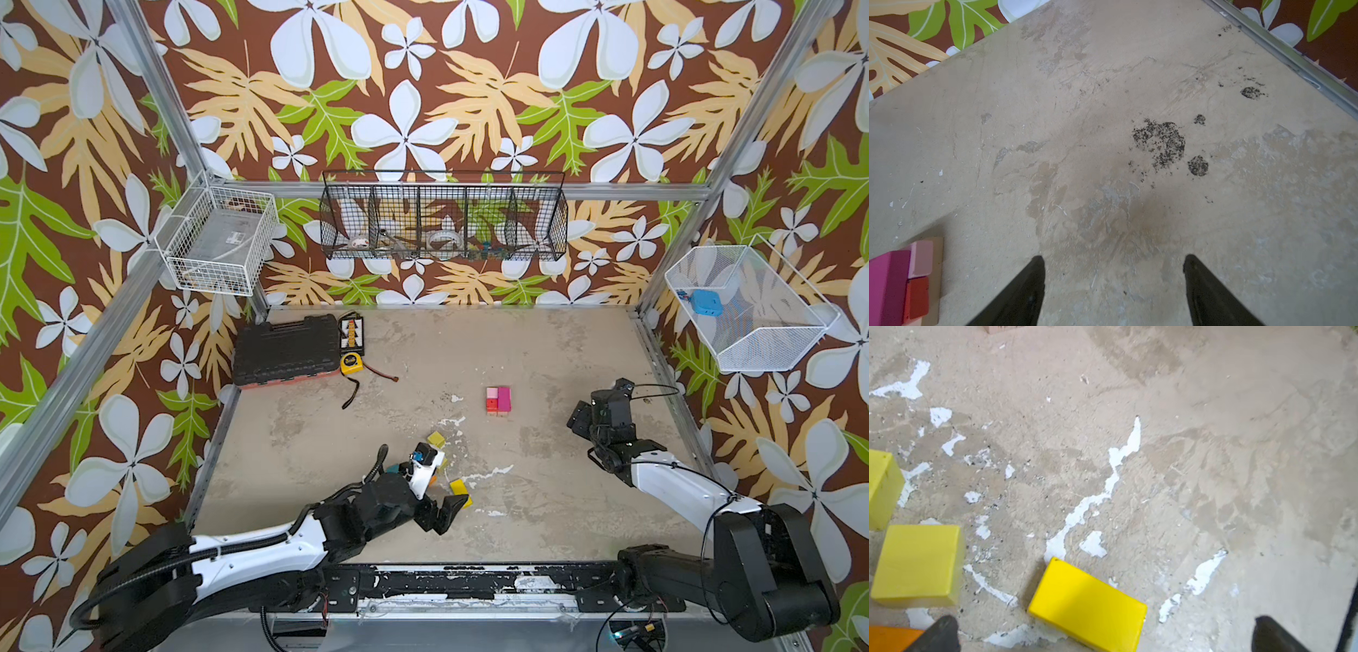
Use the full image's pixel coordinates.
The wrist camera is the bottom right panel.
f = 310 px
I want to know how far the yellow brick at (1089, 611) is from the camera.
Its depth is about 0.159 m.
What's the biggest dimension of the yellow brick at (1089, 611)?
Roughly 0.058 m.
